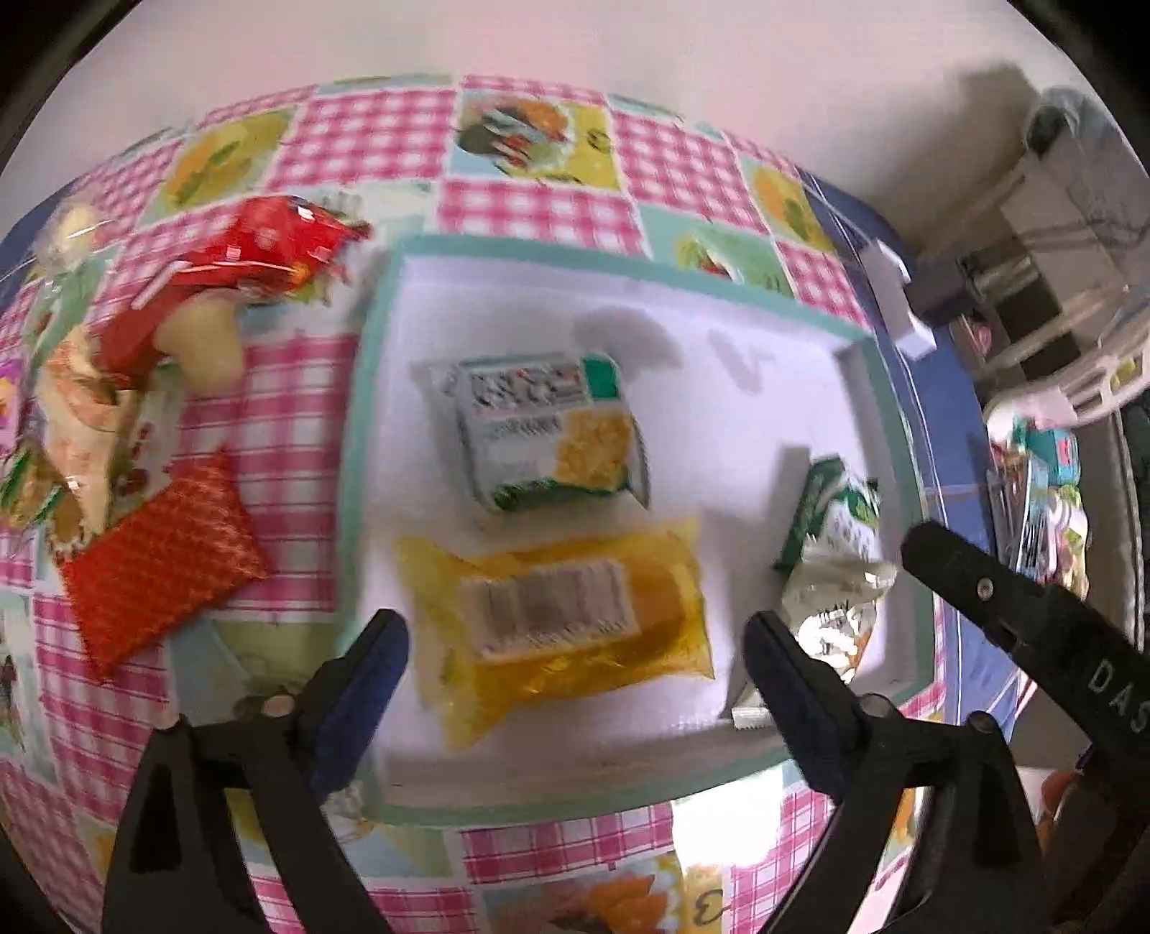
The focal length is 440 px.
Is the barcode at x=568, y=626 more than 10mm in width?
yes
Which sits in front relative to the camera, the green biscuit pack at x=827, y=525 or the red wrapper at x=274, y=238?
the red wrapper
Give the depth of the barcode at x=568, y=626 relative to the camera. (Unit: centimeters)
12.7cm
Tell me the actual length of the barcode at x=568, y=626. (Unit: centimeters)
5.1cm
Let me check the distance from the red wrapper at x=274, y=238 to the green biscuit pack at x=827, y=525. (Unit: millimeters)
283mm
